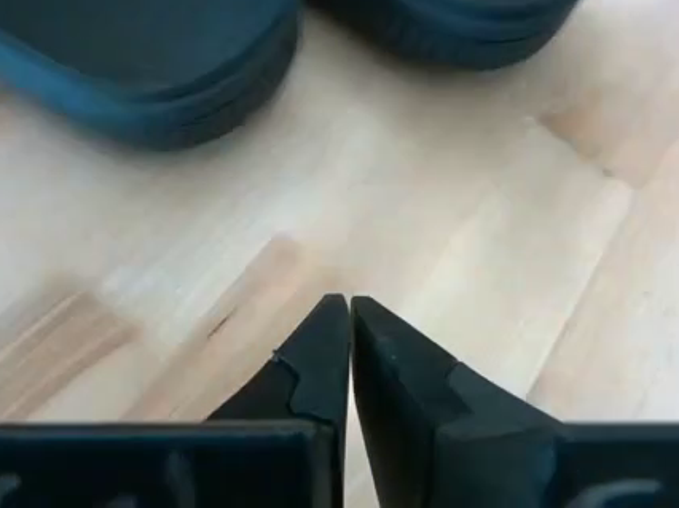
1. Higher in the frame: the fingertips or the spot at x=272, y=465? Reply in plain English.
In the frame, the fingertips appear higher than the spot at x=272, y=465.
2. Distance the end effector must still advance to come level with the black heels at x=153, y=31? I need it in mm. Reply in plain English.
56 millimeters along the approach axis.
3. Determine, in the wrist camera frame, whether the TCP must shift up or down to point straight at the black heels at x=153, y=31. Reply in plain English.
In the picture, up.
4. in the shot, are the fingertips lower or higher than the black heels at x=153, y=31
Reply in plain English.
In the shot, the fingertips appear lower than the black heels at x=153, y=31.
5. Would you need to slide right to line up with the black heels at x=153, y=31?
no
